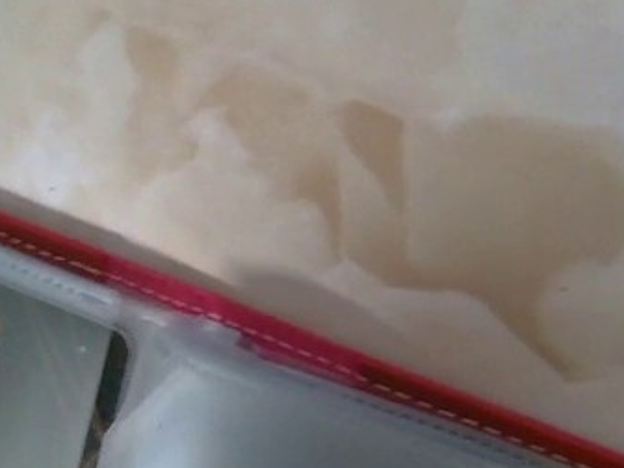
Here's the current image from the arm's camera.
Is it more than 200 millimeters from the camera to point 262,54? No.
How far is point 168,379 away from point 546,394, in mm? 53
How far does point 357,158 lie from the point of view of this shot, in mm? 99
Could you estimate how far point 90,350 is from the camera, in mm? 111
For this image, is point 125,262 less than 90 millimeters away from the camera? No.
Can you tell if point 47,275 is closer to the camera than point 546,394? No.
Need depth of point 168,379 from the camera. [mm] 106
